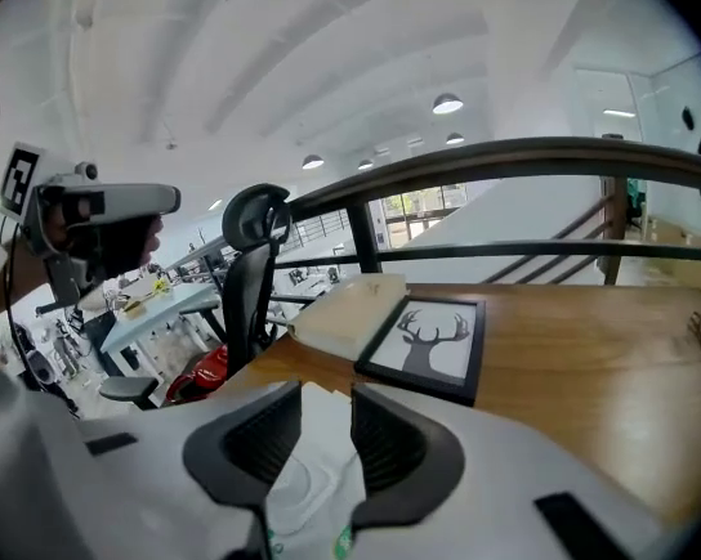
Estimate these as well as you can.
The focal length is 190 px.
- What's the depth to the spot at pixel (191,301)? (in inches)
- Approximately 37.8 inches.
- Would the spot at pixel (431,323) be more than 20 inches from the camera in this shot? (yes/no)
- No.
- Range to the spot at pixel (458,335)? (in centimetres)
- Approximately 25.8 centimetres.
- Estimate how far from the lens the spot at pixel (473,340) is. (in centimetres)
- Approximately 23.7 centimetres.
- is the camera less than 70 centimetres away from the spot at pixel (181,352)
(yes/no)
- No.
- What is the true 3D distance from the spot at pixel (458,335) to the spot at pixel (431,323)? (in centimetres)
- Approximately 4.8 centimetres.
